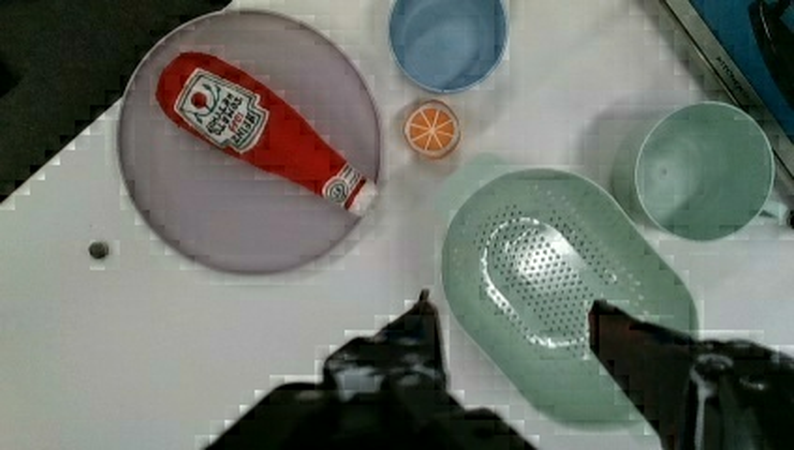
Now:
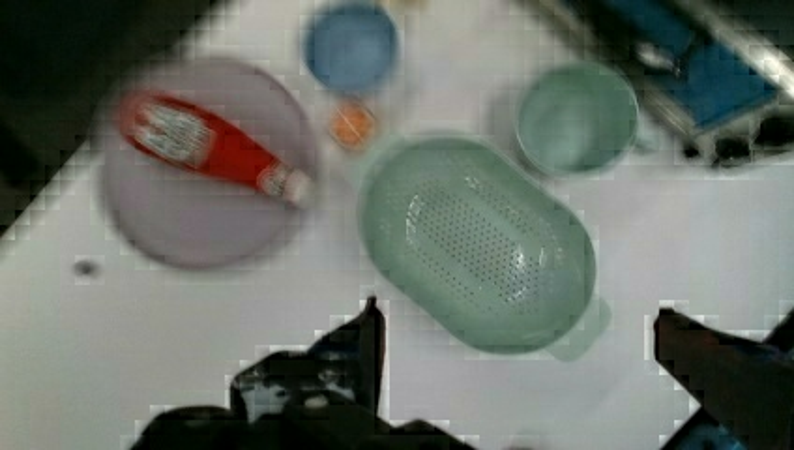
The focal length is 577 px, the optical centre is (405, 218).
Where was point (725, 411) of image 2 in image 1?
on the gripper
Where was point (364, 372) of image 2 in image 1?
on the gripper
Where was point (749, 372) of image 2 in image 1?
on the gripper
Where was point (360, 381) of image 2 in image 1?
on the gripper
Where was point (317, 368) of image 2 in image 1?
on the gripper
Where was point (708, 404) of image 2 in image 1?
on the gripper
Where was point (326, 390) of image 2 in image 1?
on the gripper
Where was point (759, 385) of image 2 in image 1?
on the gripper
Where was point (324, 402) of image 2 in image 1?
on the gripper
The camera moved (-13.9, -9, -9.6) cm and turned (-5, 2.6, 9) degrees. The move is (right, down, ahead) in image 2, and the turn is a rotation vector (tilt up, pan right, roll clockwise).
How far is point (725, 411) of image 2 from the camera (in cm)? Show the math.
In image 1: it moves with the camera, so can't triangulate
Depth by eye ≈ 13.7 cm
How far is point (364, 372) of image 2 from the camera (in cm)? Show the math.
In image 1: it moves with the camera, so can't triangulate
Depth by eye ≈ 11.8 cm
